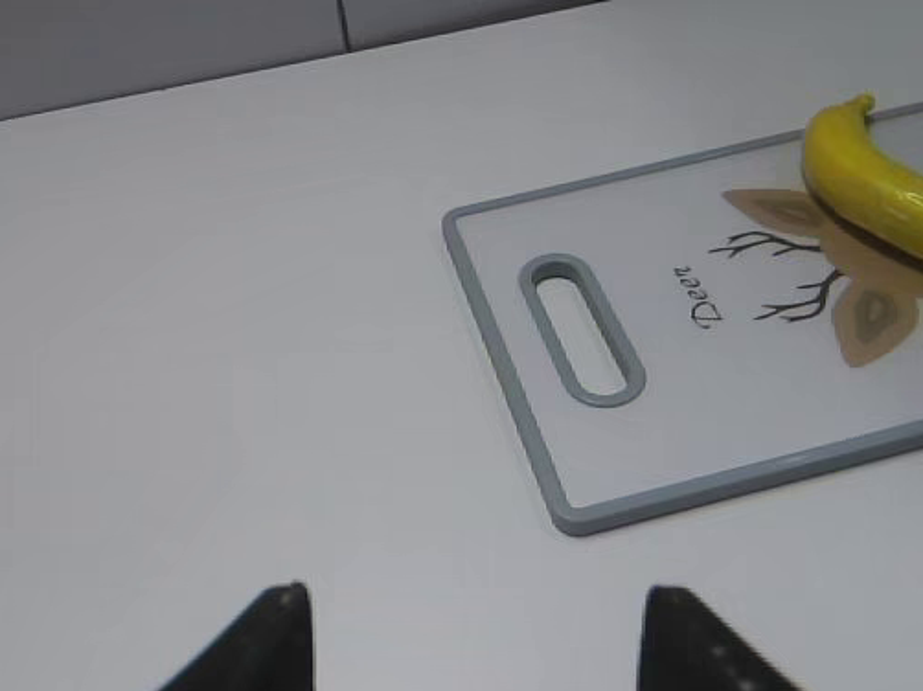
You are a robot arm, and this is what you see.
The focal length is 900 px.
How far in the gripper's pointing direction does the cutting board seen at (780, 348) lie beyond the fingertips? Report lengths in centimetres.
32.3
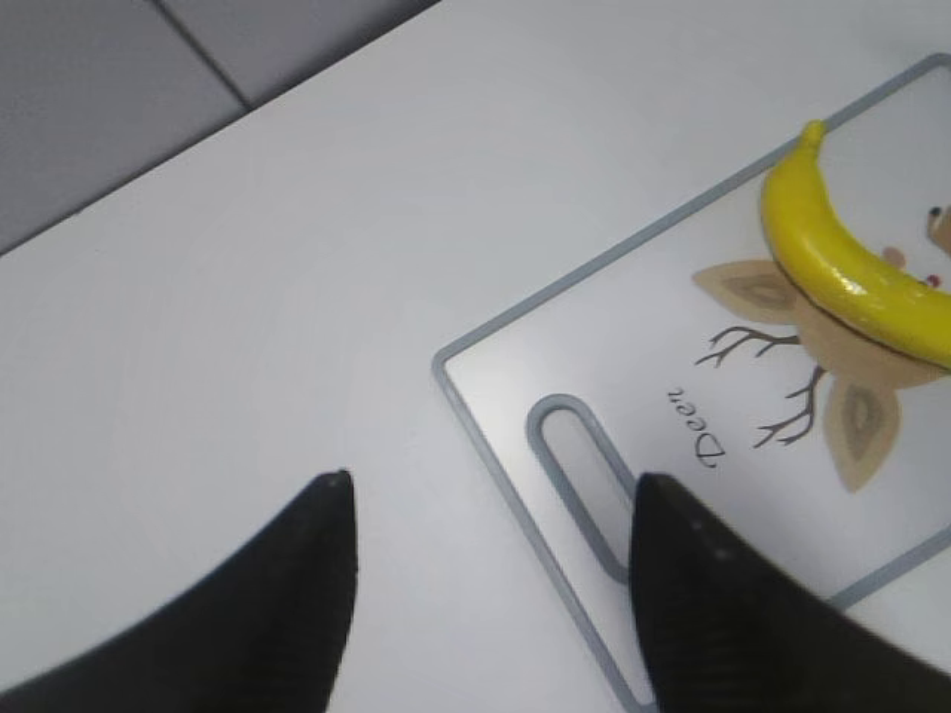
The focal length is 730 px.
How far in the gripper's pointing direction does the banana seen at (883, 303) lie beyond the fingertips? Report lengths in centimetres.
25.2
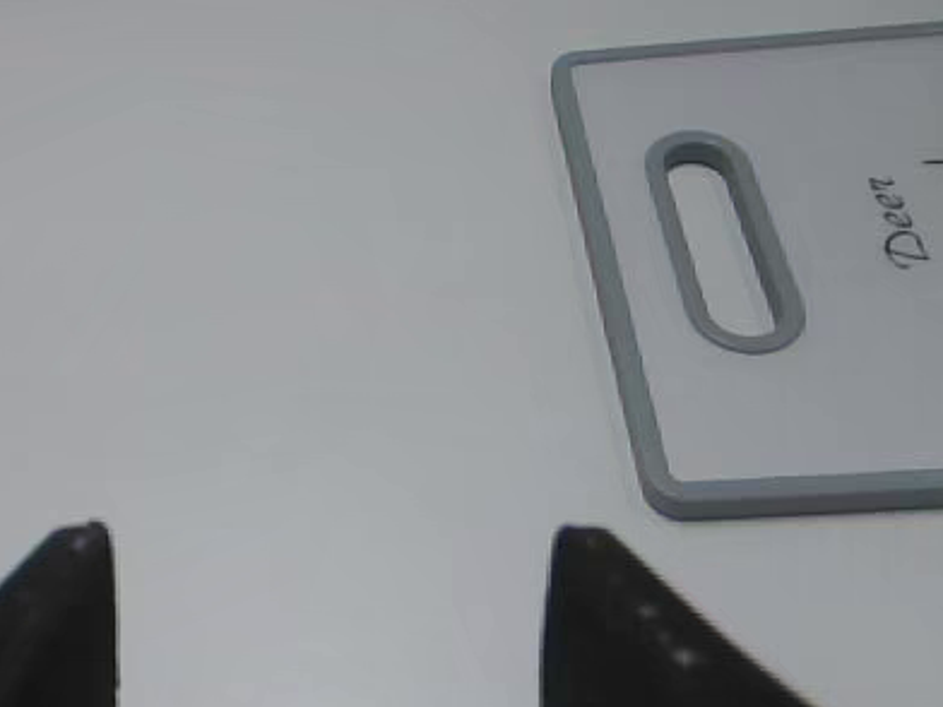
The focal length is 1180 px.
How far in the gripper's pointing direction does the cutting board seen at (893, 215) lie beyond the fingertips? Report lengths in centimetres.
32.7
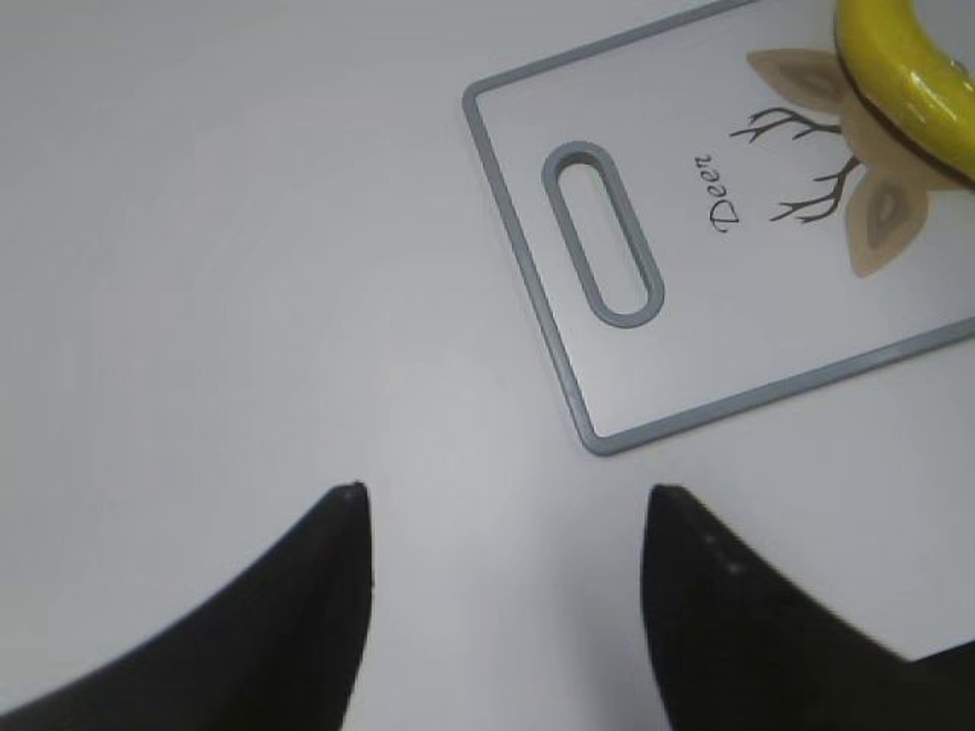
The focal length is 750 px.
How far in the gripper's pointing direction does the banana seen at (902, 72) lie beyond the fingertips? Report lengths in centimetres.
29.9
